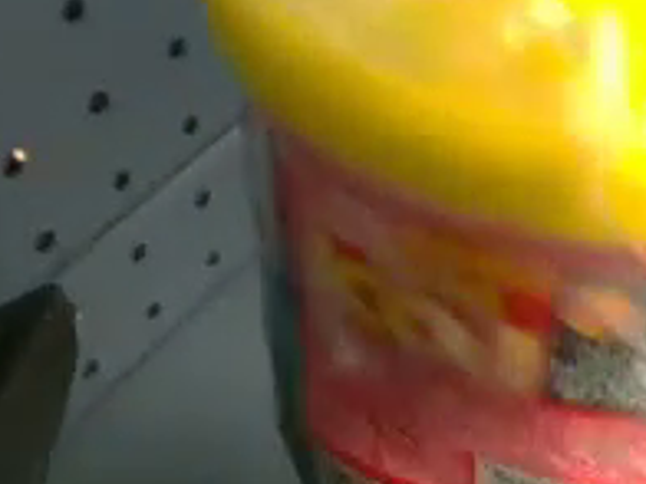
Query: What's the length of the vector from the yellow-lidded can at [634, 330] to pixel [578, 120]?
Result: 0.7 inches.
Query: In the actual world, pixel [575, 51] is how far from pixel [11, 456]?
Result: 2.7 inches.
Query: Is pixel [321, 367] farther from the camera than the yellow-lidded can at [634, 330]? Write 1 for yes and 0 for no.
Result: 1
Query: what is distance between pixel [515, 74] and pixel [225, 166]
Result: 10.6 inches.
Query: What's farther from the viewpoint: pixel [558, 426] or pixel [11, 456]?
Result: Pixel [11, 456].
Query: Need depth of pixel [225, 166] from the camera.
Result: 13.2 inches.
